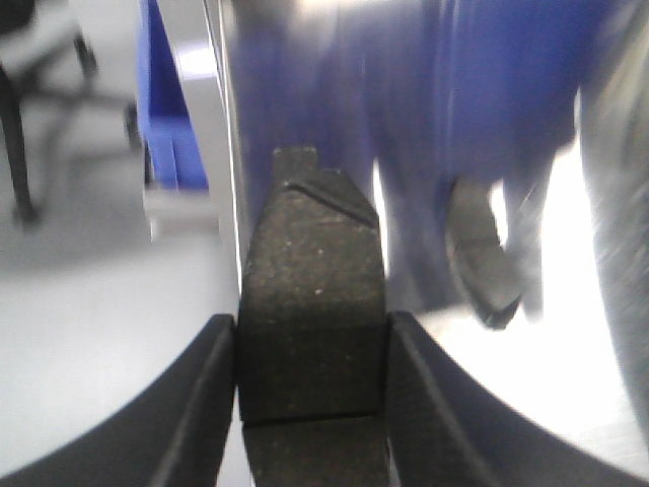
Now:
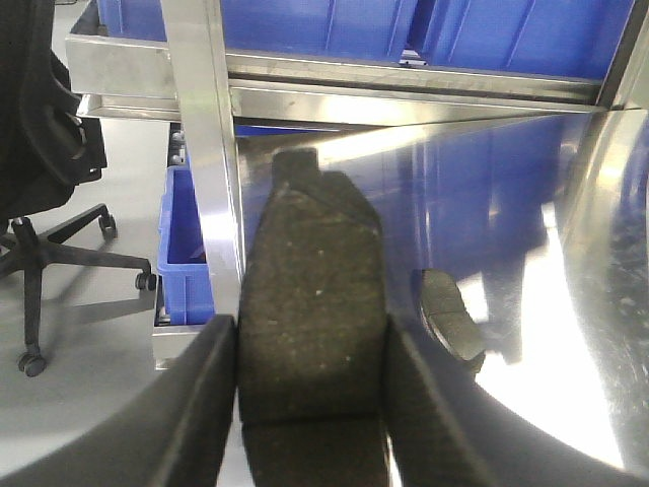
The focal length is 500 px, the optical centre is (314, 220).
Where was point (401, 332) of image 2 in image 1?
on the gripper
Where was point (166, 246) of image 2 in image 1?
[148, 102]
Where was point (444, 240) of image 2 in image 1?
[479, 136]
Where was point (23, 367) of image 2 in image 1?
[18, 219]
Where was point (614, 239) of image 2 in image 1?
out of view
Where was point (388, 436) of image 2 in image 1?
moved
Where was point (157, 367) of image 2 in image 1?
[153, 229]
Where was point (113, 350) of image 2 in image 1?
[108, 201]
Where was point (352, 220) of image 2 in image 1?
moved
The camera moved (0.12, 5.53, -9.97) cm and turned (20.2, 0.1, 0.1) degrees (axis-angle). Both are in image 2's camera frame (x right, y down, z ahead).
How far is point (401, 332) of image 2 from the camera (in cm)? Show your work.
Same point in image 1: it moves with the camera, so can't triangulate
Depth ~ 10.7 cm
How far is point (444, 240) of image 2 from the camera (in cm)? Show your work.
Same point in image 1: (479, 136)
Lens distortion: small
Corrected for the turn = (479, 136) rotated by (-20.2, -0.1, -0.1) degrees = (479, 314)
Parallax in y = 314 - 240 = 74 px
Pixels from centre = 314 - 220 = 94 px
Depth = (focal length * move down - pixels from centre * move ahead) / parallax = (500 * 5.53 - 94 * (-9.97)) / 74 = (2765 - (-937.18)) / 74 = 3702.18 / 74 = 50.0 cm
